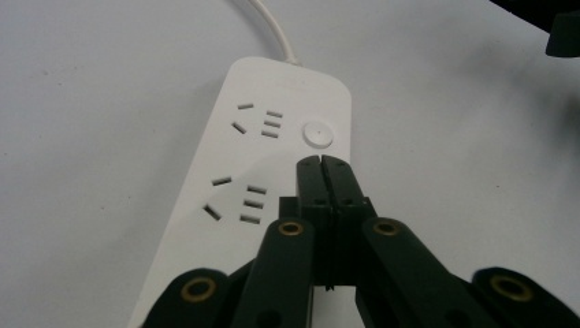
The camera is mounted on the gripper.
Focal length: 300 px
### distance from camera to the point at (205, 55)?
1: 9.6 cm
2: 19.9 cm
2

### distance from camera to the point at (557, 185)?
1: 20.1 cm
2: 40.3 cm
1

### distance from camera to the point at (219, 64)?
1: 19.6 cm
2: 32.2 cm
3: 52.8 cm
1

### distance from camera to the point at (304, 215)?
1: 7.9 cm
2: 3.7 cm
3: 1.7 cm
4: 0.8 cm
1

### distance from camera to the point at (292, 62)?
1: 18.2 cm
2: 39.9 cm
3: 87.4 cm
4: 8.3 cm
1

